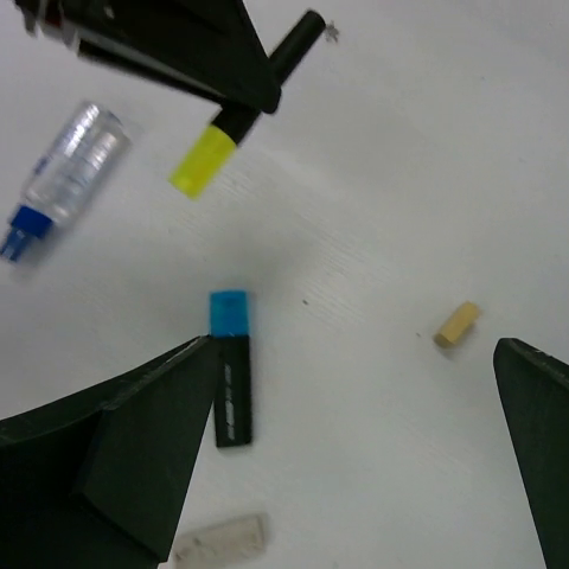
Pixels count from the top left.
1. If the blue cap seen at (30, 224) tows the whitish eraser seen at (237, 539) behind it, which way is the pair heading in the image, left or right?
left
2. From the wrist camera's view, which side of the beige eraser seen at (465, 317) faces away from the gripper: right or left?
right
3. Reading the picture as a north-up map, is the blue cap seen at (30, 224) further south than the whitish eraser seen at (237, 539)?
no
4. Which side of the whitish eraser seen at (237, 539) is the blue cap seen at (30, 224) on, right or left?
left
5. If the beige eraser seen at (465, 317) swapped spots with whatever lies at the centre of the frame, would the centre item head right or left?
right
